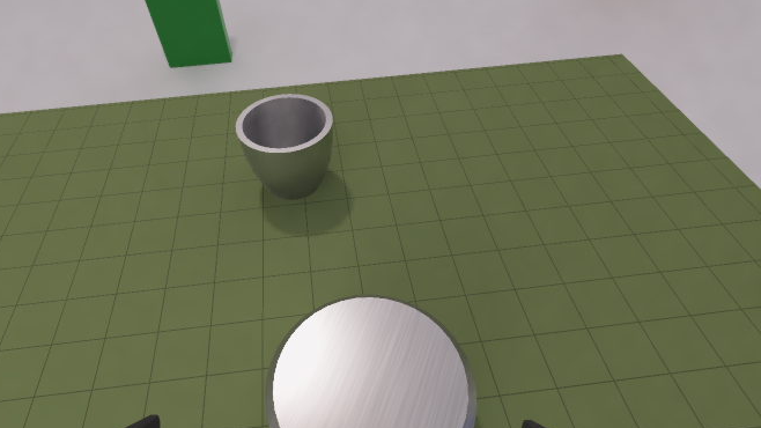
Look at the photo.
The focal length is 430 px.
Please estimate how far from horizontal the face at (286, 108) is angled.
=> 88 degrees
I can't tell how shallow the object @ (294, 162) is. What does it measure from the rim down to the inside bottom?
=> 4.3 centimeters
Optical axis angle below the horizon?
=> 47 degrees
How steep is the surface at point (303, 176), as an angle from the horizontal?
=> 80 degrees
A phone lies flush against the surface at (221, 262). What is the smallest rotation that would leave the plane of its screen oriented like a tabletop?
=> 0 degrees
